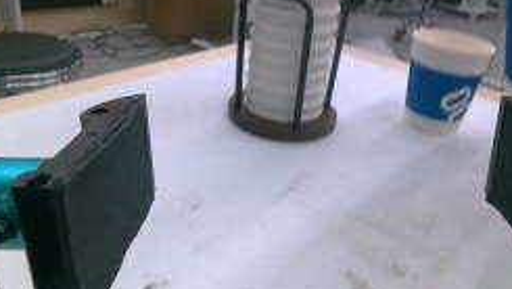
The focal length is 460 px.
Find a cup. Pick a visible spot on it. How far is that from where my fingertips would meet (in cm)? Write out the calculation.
Where the fingertips would meet: pixel (319, 146), depth ≈ 11.4 cm
Cup: pixel (450, 53), depth ≈ 42.0 cm
Ahead = object depth - fingertip depth = 42.0 - 11.4 = 30.6 cm
Right of the fingertips ≈ 14.8 cm
Down from the fingertips ≈ -6.6 cm
Total distance = √(ahead² + right² + down²) = √(30.6² + 14.8² + (-6.6)²) = 34.6 cm
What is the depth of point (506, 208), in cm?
9.8
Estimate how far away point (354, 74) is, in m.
0.607
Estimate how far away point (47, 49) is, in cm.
117.6
